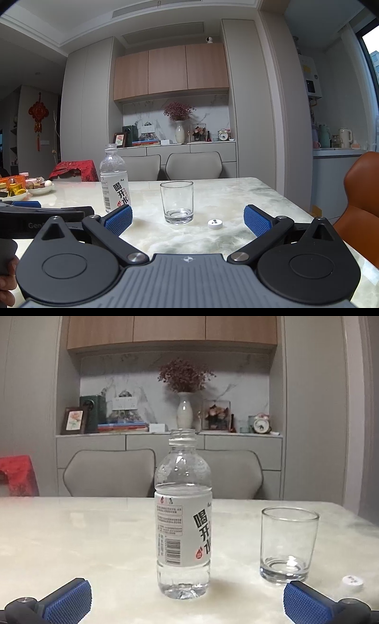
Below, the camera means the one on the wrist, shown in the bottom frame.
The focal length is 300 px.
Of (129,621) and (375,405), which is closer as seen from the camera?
(129,621)

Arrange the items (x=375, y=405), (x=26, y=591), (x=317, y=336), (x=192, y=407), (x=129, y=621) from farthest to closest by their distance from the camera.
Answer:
(x=192, y=407)
(x=317, y=336)
(x=375, y=405)
(x=26, y=591)
(x=129, y=621)

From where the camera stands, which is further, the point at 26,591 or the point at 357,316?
the point at 357,316

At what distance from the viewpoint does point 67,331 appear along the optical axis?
1.602 meters

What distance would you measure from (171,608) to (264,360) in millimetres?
1864

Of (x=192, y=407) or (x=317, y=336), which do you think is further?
(x=192, y=407)

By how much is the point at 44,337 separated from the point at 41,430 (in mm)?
566

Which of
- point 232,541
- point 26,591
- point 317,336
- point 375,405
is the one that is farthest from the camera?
point 317,336

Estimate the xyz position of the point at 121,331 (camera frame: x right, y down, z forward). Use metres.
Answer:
(-0.392, -0.826, 1.609)

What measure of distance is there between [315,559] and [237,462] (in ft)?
3.263

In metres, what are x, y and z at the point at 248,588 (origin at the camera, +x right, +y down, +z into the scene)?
(0.071, 0.139, 0.332)

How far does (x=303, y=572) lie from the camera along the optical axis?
332 mm

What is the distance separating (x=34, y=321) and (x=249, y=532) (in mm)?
1763

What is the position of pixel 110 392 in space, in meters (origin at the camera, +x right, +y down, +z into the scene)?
(-0.519, -0.519, 1.900)

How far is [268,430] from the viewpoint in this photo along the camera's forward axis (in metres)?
1.668

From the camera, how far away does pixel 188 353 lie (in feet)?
6.105

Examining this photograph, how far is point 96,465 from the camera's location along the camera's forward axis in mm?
1385

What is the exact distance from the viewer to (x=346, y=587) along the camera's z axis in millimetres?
309

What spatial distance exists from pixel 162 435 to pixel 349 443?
3.370ft

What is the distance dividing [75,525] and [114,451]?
1.036m

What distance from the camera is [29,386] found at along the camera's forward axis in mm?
1544

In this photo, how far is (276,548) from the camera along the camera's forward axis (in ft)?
1.100

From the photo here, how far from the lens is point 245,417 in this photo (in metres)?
1.895
